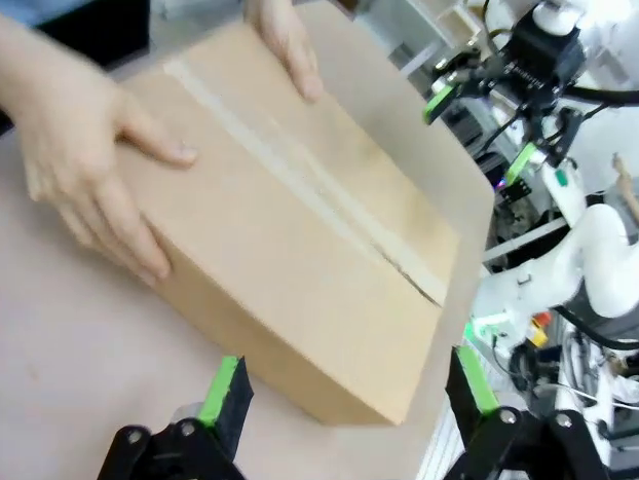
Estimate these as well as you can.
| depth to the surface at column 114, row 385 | 25.4 centimetres |
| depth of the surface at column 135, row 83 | 25.1 centimetres |
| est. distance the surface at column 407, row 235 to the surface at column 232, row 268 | 19.1 centimetres |
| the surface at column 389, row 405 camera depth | 28.0 centimetres |
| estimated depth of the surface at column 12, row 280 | 23.2 centimetres |
